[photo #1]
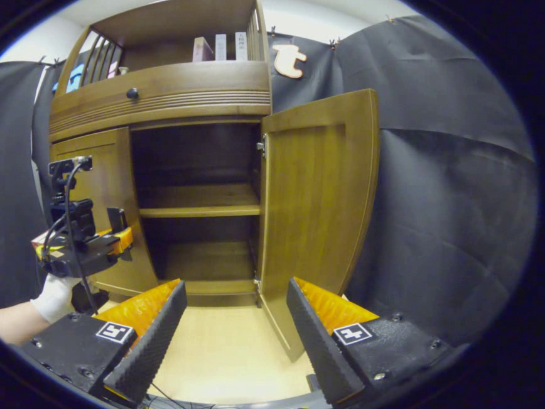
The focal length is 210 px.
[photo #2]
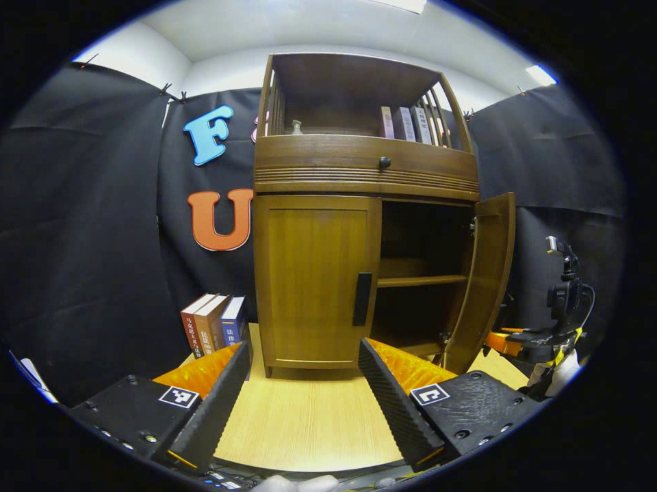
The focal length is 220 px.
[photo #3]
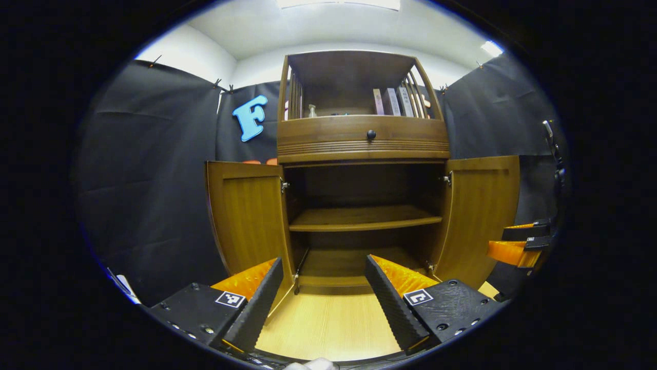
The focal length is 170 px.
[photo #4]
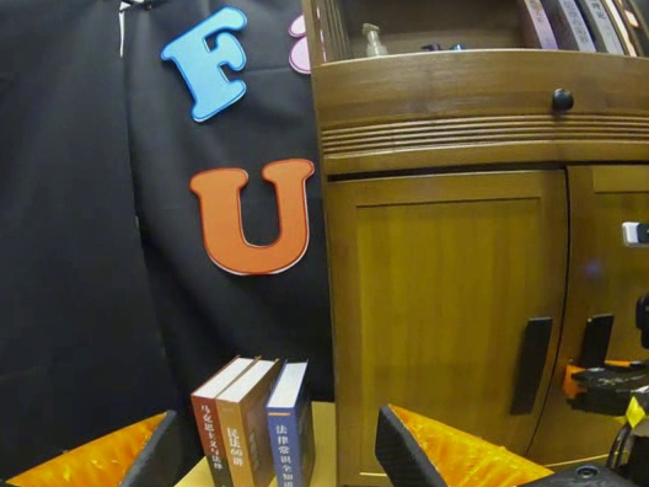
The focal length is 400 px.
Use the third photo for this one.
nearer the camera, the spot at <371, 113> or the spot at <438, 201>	spot at <438, 201>
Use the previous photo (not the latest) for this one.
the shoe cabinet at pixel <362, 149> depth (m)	0.425
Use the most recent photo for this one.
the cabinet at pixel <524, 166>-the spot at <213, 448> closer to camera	cabinet at pixel <524, 166>
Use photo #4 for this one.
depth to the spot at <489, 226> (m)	0.395
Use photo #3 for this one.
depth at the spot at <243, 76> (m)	0.852
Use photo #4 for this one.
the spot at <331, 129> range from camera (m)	0.411
